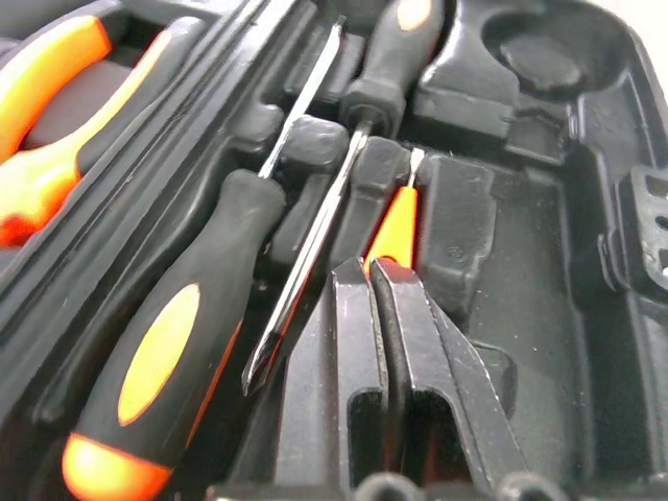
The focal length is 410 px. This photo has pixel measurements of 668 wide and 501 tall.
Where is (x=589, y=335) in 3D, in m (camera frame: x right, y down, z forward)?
(0.073, 0.023, 0.116)

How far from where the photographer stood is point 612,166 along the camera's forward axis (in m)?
0.132

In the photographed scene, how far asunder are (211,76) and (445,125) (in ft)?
0.264

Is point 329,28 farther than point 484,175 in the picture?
Yes

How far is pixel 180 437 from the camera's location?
0.084 meters

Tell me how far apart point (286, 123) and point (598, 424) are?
122 mm

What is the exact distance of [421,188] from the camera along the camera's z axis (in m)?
0.124

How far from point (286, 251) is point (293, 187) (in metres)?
0.024

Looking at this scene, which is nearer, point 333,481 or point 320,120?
point 333,481

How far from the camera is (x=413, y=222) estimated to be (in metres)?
0.118

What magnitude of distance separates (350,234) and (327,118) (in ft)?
0.199

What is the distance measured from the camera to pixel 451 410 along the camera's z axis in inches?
2.40

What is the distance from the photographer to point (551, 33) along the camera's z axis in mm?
177

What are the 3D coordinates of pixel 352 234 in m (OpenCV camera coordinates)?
(0.006, -0.005, 0.114)

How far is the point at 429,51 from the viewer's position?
0.525ft

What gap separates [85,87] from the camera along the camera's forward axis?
0.134 metres

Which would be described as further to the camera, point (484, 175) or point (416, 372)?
point (484, 175)

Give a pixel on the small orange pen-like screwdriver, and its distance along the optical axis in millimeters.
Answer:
[396,223], 115 millimeters
